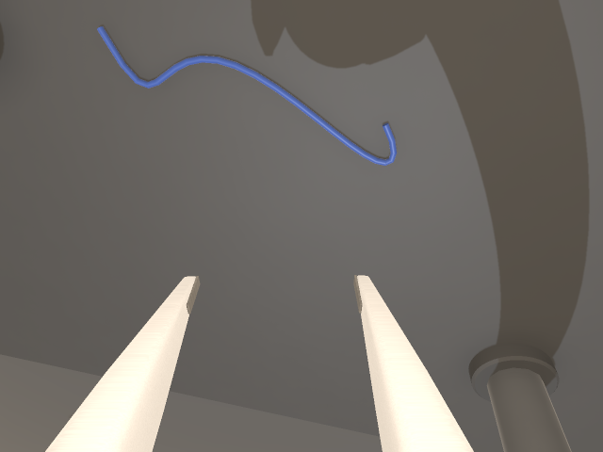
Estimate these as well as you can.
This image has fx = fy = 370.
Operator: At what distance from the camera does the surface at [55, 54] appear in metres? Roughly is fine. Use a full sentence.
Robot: The camera sees the surface at [55, 54] at a depth of 0.33 m.
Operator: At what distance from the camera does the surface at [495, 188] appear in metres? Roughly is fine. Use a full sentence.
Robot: The camera sees the surface at [495, 188] at a depth of 0.33 m.
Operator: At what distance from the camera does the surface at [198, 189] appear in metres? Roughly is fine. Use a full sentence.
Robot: The camera sees the surface at [198, 189] at a depth of 0.38 m.
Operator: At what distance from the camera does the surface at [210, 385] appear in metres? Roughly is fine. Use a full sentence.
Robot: The camera sees the surface at [210, 385] at a depth of 0.57 m.
